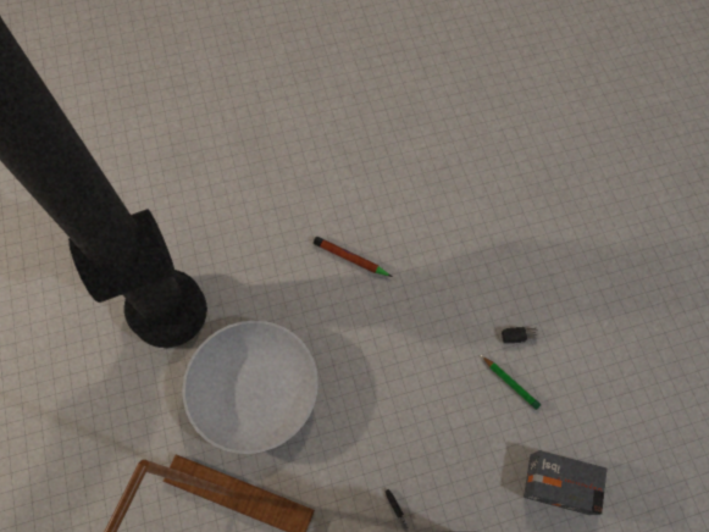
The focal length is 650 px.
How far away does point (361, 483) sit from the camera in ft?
2.297

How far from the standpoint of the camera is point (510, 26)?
94.1cm

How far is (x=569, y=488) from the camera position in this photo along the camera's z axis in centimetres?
66.2

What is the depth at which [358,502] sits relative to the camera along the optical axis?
2.273 feet

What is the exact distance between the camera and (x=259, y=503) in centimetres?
68.0

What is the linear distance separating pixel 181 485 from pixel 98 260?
0.268m

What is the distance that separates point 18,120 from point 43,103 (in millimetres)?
19

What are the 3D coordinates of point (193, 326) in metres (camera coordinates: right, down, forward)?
(-0.180, 0.068, 0.734)

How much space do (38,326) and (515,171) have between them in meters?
0.614

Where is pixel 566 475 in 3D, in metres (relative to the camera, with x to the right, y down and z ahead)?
(0.221, 0.218, 0.667)

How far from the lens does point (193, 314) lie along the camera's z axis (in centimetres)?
73.3

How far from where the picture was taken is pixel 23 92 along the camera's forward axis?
383 mm

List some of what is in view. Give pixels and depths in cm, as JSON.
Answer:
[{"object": "plug", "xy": [519, 334], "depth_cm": 75.0}, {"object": "bowl", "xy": [250, 387], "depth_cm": 73.4}, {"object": "marker", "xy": [349, 256], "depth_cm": 78.9}]

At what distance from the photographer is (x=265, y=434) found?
2.316ft
